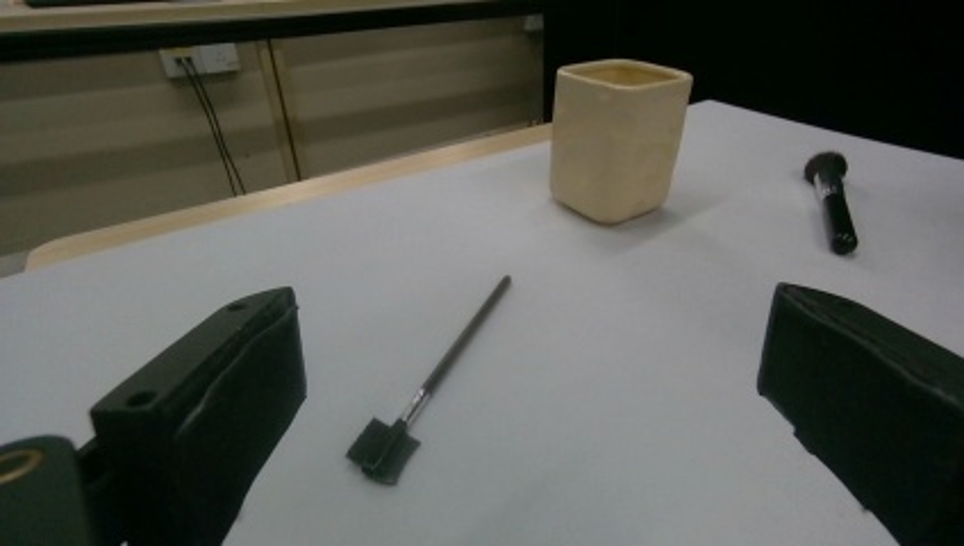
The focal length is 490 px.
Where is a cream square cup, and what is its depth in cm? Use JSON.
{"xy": [619, 137], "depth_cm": 34.8}
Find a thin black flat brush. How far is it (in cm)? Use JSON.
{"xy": [439, 376], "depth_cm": 25.8}
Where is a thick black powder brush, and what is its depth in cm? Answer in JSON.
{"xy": [830, 203], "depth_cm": 39.7}
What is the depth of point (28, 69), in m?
1.04
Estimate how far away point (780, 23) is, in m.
1.02
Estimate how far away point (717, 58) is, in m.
1.17
